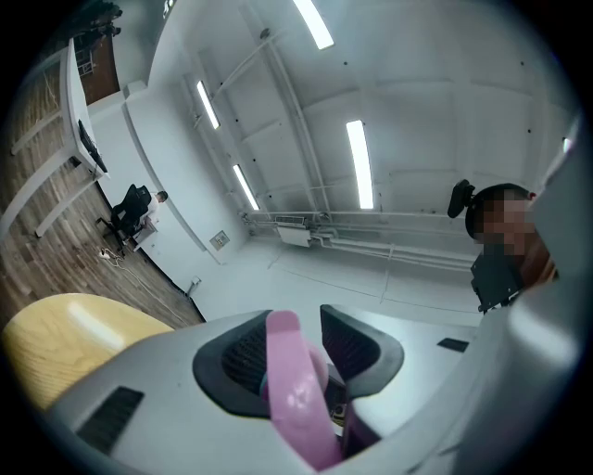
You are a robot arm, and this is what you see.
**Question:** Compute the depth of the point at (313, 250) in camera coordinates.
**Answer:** Roughly 4220 mm.

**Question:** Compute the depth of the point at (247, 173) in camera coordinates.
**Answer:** Roughly 4051 mm.

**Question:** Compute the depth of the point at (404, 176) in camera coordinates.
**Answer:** Roughly 2288 mm.

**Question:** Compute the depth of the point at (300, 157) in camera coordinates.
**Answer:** Roughly 3019 mm.

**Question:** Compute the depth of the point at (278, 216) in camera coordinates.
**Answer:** Roughly 4163 mm.

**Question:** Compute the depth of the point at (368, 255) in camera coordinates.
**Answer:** Roughly 3353 mm.

